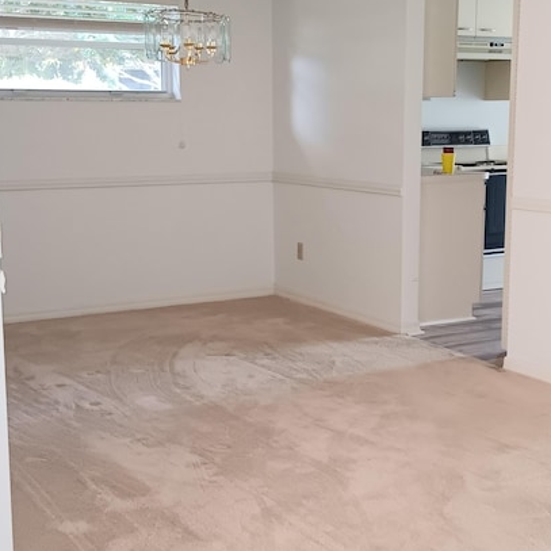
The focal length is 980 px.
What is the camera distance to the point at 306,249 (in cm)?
644

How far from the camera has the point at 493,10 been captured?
6782mm

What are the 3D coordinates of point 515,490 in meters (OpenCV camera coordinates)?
(0.80, 0.72, 3.25)

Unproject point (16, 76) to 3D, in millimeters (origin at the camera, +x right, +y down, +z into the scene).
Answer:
(-1551, -1195, 5908)

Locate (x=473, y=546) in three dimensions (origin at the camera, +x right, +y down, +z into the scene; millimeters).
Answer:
(579, 794, 2852)

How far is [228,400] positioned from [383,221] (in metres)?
1.77

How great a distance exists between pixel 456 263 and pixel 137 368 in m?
2.07

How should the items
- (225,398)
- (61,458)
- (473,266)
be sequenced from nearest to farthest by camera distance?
(61,458) → (225,398) → (473,266)

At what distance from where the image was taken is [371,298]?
580cm

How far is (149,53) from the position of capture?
16.0 feet

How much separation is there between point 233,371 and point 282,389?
0.39m

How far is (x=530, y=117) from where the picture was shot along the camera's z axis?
14.8ft

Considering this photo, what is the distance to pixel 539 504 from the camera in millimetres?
3142

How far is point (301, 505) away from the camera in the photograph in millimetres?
3165

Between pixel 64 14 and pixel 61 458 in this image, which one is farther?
pixel 64 14

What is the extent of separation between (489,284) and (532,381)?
225cm

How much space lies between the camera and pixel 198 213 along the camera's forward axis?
6515 mm

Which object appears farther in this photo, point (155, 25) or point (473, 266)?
point (473, 266)

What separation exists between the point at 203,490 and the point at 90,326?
106 inches

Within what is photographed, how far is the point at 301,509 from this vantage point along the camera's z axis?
3.13m

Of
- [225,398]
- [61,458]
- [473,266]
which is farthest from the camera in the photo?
[473,266]

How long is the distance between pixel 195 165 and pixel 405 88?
1.69m

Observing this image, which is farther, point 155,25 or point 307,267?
point 307,267
